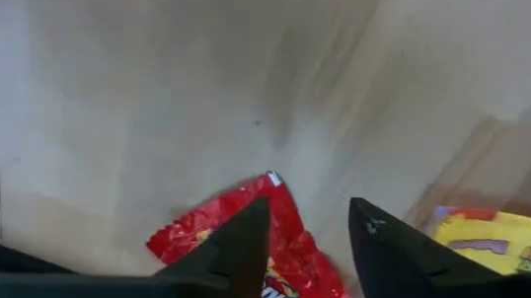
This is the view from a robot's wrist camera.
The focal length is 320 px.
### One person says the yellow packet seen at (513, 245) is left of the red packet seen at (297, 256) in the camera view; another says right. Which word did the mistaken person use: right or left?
left

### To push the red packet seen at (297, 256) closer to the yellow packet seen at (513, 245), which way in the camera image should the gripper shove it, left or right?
right

